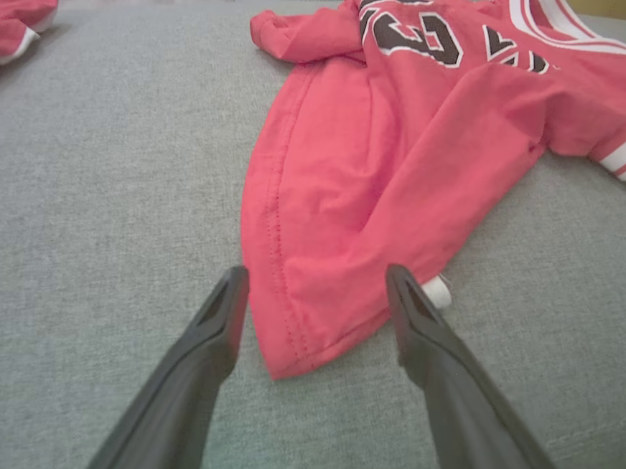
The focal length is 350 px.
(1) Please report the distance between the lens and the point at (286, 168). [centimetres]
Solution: The point at (286, 168) lies at roughly 18.0cm from the camera.
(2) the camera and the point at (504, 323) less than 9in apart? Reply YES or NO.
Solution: YES
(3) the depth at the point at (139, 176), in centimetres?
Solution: The range from the camera to the point at (139, 176) is 17.7cm.
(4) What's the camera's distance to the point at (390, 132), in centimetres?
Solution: The range from the camera to the point at (390, 132) is 19.3cm.
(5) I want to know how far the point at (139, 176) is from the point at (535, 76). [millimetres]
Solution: Straight-line distance, the point at (139, 176) to the point at (535, 76): 220mm.
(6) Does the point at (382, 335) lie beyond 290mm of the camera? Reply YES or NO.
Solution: NO
